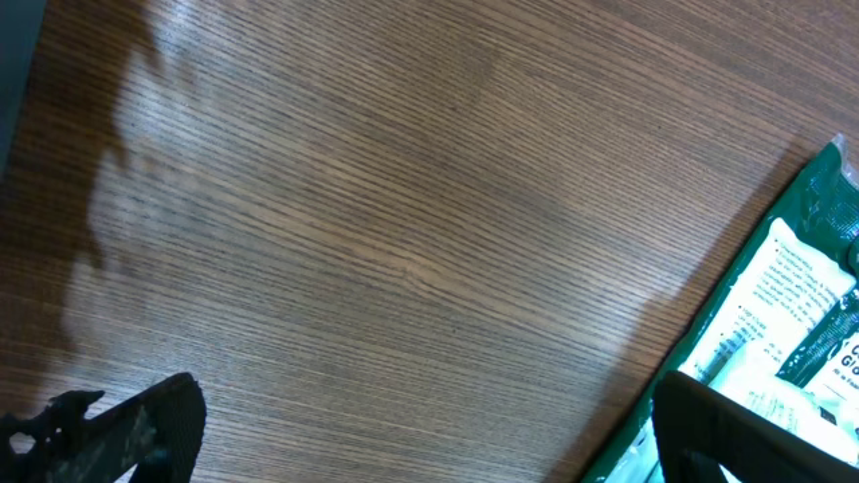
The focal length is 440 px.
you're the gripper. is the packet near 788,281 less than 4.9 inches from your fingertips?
no
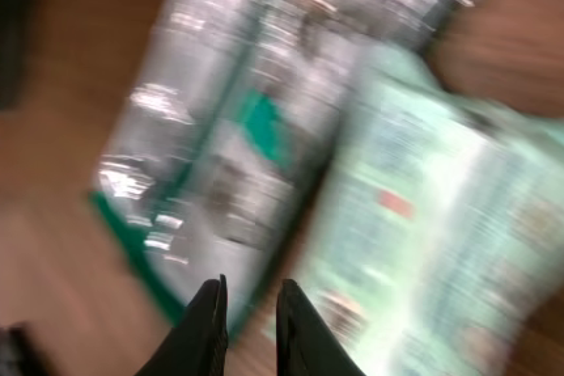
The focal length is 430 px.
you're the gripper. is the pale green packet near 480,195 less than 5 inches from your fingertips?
yes
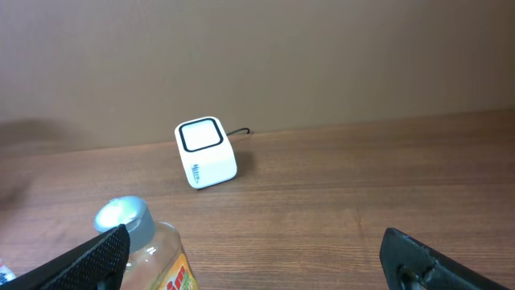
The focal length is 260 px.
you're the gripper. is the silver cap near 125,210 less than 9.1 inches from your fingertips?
yes
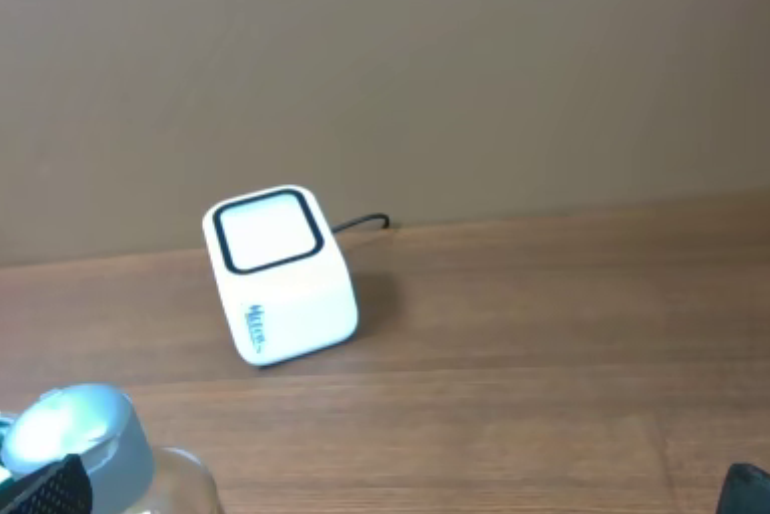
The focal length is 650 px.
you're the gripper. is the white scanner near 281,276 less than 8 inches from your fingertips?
no
